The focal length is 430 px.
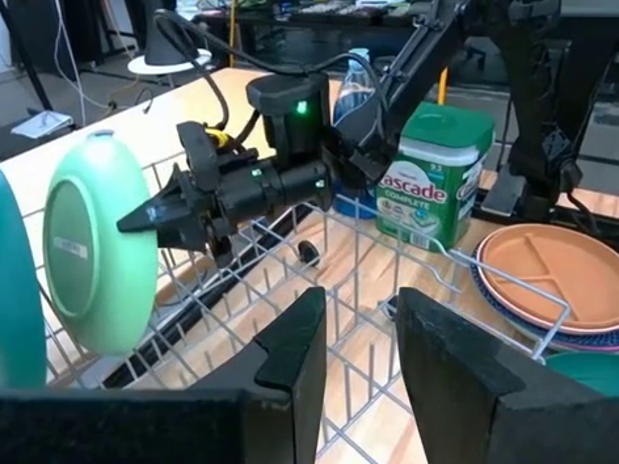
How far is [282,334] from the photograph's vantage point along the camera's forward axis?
7.7 cm

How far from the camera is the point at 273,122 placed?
413 millimetres

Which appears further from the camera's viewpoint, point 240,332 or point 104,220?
point 240,332

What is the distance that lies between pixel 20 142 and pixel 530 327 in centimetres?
329.4

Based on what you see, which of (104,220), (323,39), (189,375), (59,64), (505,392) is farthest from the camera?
(59,64)

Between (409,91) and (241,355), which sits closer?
(241,355)

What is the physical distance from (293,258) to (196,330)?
0.641ft

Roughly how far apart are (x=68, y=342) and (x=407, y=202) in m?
0.520

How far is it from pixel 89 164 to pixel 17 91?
4259mm

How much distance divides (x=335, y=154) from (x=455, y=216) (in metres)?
0.289

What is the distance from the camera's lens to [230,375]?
6.3 cm

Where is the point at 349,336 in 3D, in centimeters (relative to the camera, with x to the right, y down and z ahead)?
(5.2, 13.6, 55.0)

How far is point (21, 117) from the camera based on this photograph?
11.181 ft

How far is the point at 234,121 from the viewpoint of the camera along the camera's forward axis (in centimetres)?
119.8

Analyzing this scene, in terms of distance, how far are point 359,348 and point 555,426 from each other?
51.3cm

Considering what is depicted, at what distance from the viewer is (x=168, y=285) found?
64.2cm

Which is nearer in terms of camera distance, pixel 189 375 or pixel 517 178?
pixel 189 375

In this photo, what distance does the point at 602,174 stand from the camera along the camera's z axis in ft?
8.184

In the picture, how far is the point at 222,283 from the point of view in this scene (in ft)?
1.943

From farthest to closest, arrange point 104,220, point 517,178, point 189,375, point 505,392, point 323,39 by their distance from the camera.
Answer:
point 323,39
point 517,178
point 189,375
point 104,220
point 505,392

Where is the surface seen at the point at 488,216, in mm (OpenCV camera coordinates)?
(317, -27, 745)

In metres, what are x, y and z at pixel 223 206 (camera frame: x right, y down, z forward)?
(-0.084, -0.025, 0.416)

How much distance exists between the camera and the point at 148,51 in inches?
82.70
